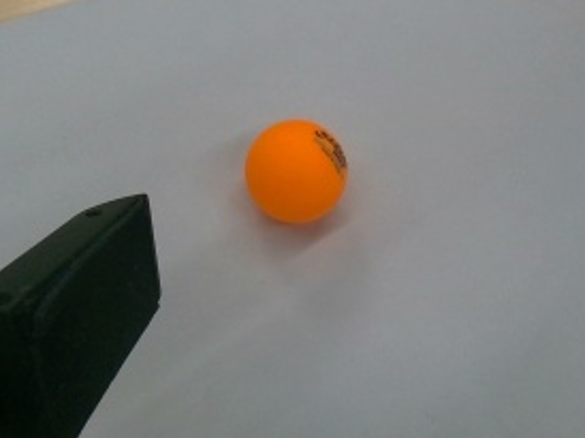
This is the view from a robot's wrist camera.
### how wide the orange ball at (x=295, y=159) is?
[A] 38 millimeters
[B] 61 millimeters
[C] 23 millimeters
[A]

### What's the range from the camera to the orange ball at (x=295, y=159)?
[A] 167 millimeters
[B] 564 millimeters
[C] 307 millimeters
[A]

